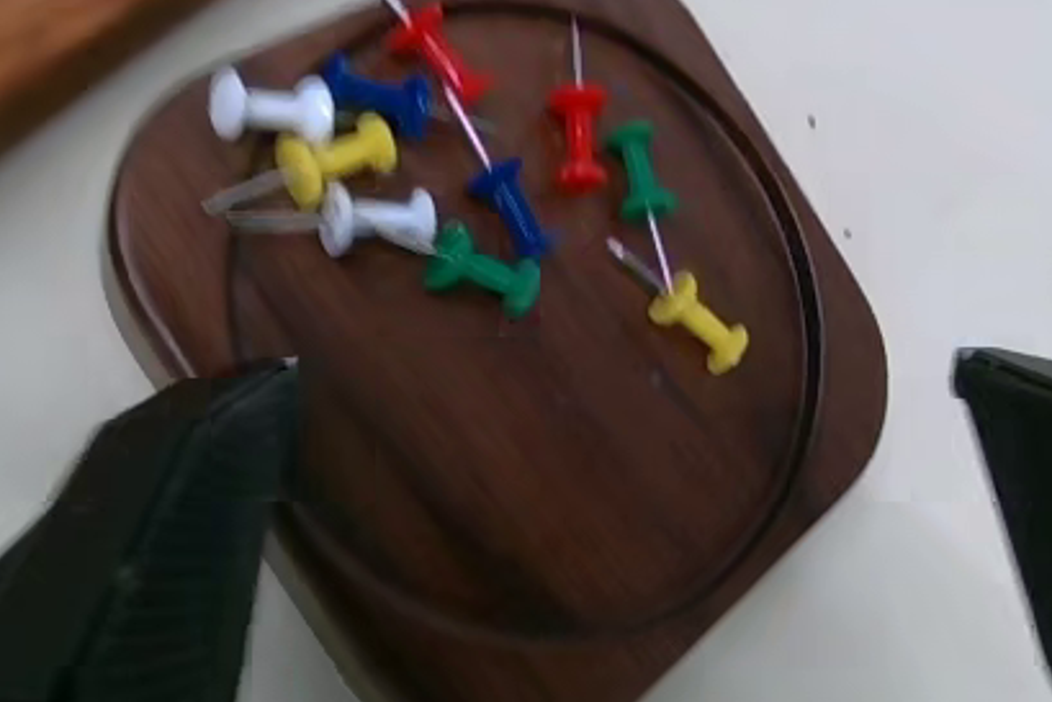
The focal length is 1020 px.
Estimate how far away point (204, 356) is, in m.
0.114
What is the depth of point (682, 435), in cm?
14.2
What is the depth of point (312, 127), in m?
0.124
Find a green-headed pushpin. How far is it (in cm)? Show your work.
Position in the image: (456, 263)
Endpoints: (436, 254), (539, 288)
Apparent span = sqrt((539 - 436)^2 + (288 - 254)^2) = 108 px
Real span ≈ 1.5 cm
Distance = focal length * real span / apparent span = 1020 * 1.5 / 108 = 14.2 cm
